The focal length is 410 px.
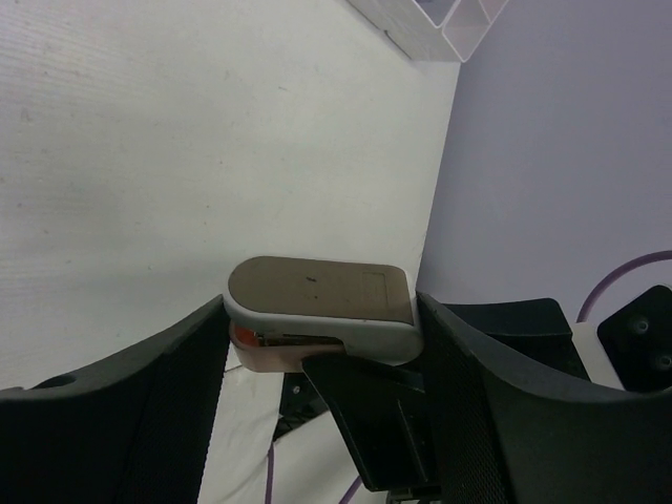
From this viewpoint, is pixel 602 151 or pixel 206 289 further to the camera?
pixel 602 151

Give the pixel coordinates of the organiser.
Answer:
[441, 23]

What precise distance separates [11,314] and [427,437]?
24.6cm

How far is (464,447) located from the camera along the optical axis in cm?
9.3

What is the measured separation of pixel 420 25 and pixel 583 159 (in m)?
0.359

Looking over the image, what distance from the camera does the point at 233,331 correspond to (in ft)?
0.434

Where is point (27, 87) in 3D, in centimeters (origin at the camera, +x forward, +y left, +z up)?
(22.1, 17.2, 9.1)

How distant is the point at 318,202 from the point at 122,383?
0.389 m

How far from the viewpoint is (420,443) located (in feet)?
0.553

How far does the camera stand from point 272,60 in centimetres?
35.3

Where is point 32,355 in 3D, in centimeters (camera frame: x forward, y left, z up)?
(25.6, 19.6, -6.3)

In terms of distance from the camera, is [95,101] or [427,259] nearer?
[95,101]

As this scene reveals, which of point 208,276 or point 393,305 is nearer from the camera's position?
point 393,305

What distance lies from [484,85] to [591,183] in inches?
9.41

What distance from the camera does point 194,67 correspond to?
29.6 centimetres

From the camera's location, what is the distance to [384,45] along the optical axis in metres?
0.482

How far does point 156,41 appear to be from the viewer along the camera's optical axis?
0.886 feet

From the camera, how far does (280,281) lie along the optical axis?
137 mm
